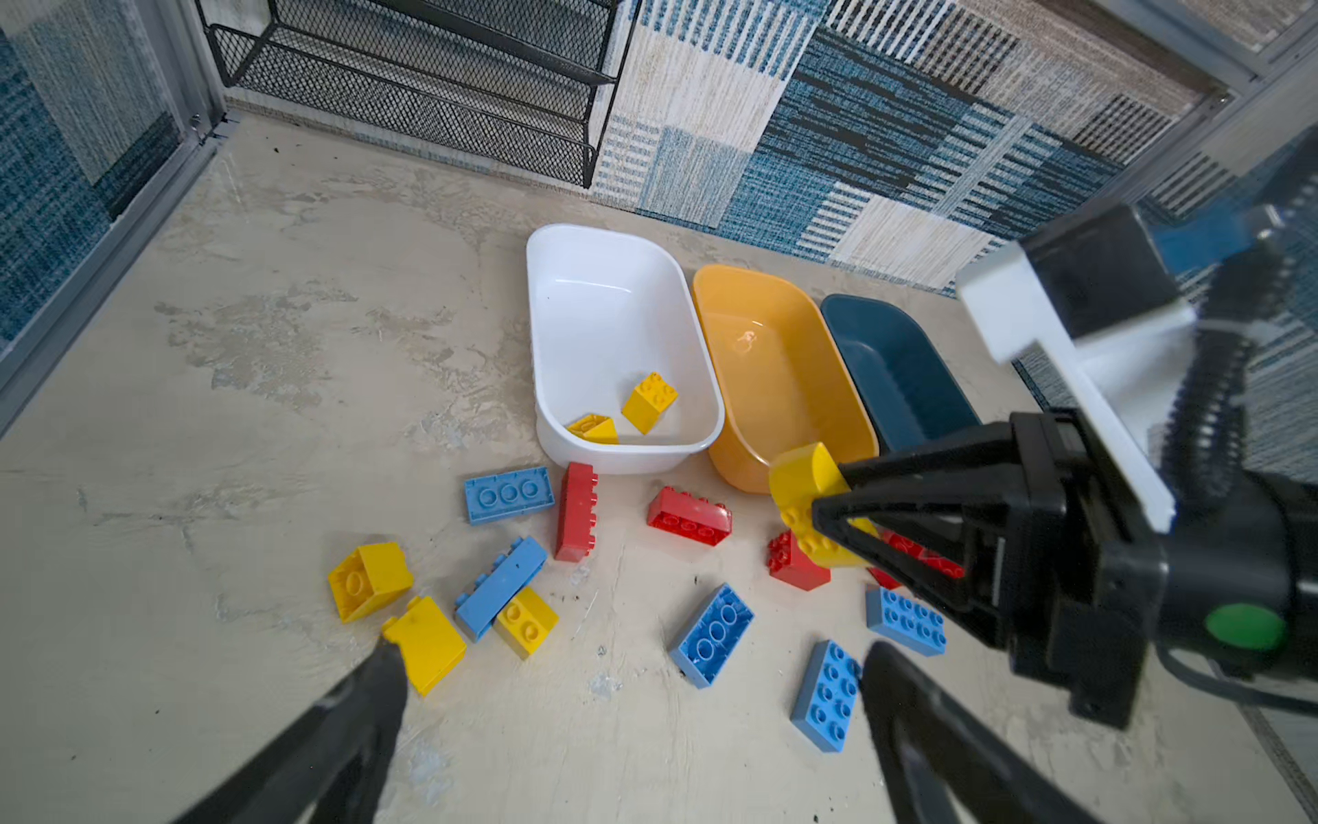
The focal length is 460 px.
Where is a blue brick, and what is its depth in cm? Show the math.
Location: (707, 642)
Edge pixels: (684, 673), (742, 601)
Size in pixels = sqrt((742 - 684)^2 + (673 - 601)^2) = 92 px
Physical size: about 6.9 cm
Distance from the camera = focal length * physical size / size in pixels = 460 * 6.9 / 92 = 34.5 cm
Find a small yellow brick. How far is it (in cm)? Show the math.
Location: (652, 399)
Edge pixels: (631, 421), (667, 384)
Size in pixels = sqrt((667 - 631)^2 + (421 - 384)^2) = 52 px
Physical size: about 4.6 cm
Distance from the camera = focal length * physical size / size in pixels = 460 * 4.6 / 52 = 40.7 cm
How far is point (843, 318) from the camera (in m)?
0.58
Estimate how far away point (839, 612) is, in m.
0.40
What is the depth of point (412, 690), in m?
0.28
